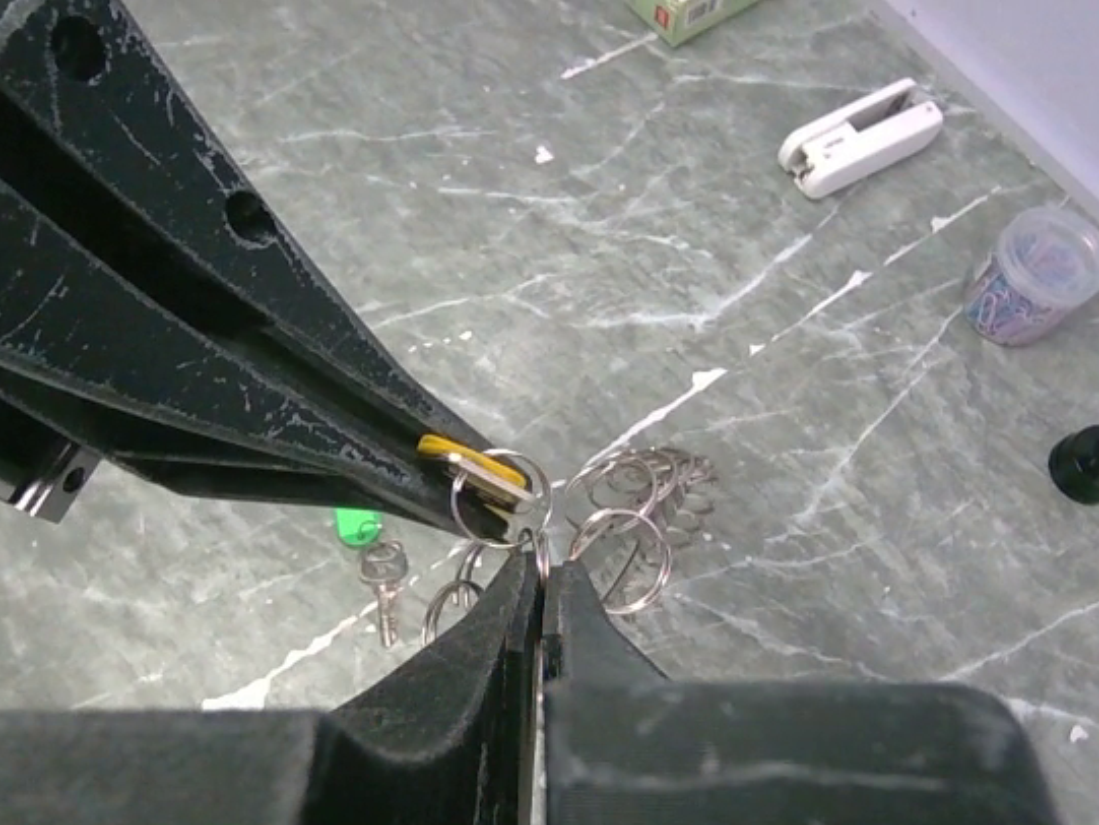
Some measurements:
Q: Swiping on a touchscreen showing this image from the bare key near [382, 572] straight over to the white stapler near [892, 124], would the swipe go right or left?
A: right
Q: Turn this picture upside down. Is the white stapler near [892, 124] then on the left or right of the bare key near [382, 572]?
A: left
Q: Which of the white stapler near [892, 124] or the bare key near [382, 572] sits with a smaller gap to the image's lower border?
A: the bare key
